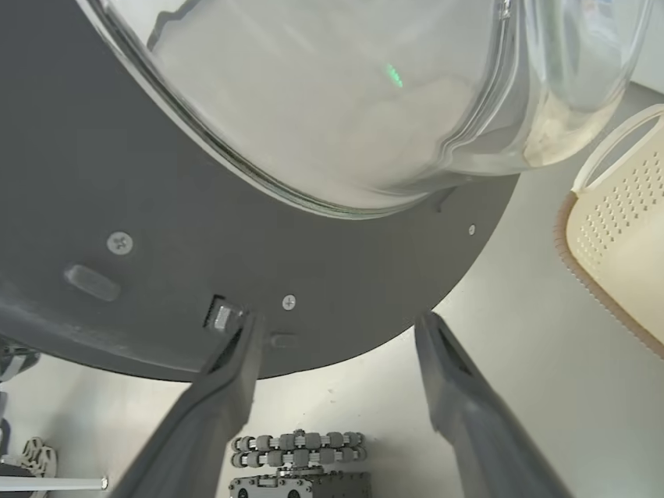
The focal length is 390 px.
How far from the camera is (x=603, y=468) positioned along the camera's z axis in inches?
16.06

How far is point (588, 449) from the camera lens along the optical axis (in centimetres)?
42.7

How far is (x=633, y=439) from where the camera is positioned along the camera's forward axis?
15.91 inches

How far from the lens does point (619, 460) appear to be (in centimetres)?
40.3
